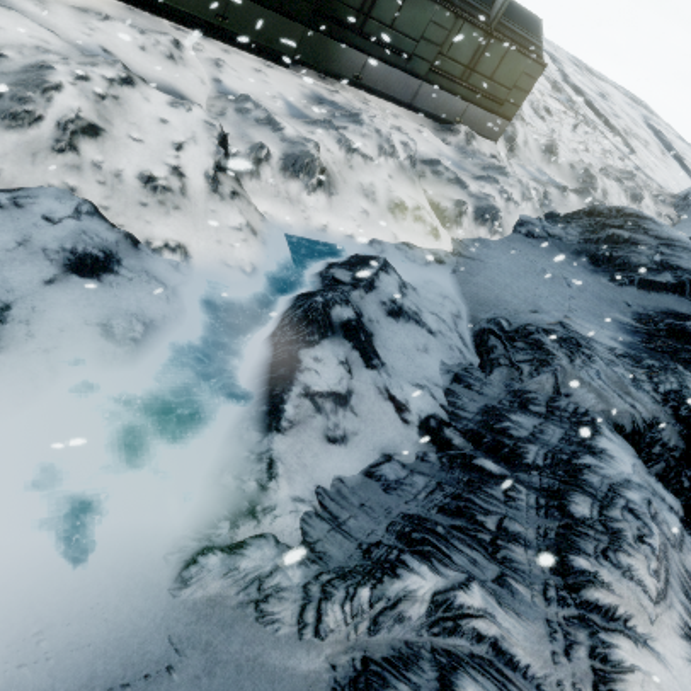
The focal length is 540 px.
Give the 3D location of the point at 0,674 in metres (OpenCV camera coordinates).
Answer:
(-1.86, 1.74, 3.25)

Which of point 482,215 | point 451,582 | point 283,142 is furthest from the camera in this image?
point 482,215

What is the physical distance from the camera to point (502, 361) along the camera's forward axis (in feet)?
25.0

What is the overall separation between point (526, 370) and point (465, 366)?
2.67ft

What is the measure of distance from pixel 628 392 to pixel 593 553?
320 centimetres

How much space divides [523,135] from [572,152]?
4842 millimetres

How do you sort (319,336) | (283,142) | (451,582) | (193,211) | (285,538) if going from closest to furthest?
(451,582)
(285,538)
(319,336)
(193,211)
(283,142)

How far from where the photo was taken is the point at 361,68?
12634 mm

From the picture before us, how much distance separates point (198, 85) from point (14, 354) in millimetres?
6606

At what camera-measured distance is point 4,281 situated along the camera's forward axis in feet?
16.1

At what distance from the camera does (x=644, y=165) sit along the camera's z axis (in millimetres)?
30033

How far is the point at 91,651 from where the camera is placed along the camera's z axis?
3.48 m

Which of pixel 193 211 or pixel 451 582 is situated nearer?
pixel 451 582

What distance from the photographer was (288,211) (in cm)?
854

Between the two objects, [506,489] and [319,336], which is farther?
[319,336]

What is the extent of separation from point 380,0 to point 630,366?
9.64 meters

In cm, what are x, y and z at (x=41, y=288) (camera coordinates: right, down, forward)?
(-284, -56, 511)

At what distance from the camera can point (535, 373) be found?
7.22m

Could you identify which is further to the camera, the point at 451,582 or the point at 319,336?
the point at 319,336

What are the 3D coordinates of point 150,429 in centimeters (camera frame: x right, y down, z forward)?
(-173, 71, 502)

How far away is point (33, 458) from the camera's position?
433 centimetres

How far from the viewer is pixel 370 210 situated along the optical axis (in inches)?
382

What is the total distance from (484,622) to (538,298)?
23.2 ft
